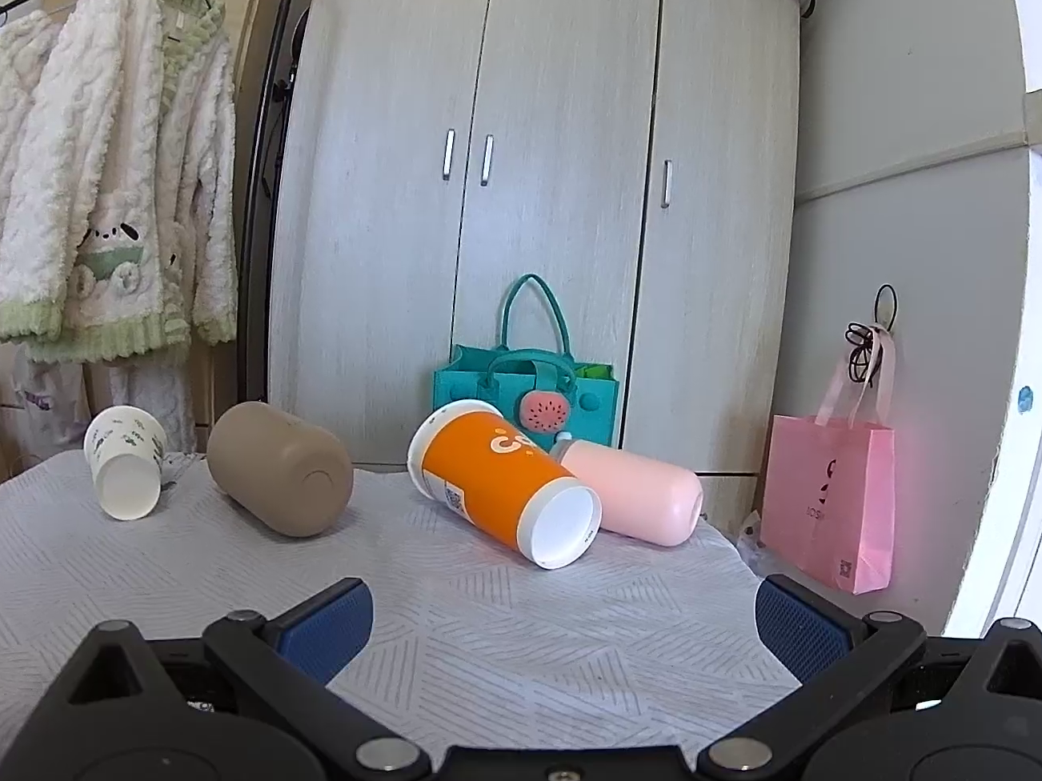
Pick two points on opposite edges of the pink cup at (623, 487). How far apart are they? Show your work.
Real span ≈ 6.0 cm
Endpoints: (610, 531), (634, 454)
Span in pixels = √((634 - 610)² + (531 - 454)²) = 81 px
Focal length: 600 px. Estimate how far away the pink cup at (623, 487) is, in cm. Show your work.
Depth = focal length × real span / span in pixels = 600 × 6.0 / 81 = 44.4 cm
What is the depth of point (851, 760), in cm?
5.1
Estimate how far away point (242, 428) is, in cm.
37.7
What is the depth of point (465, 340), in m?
1.11
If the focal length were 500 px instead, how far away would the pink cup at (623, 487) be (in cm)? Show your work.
Depth = focal length × real span / span in pixels = 500 × 6.0 / 81 = 37.0 cm
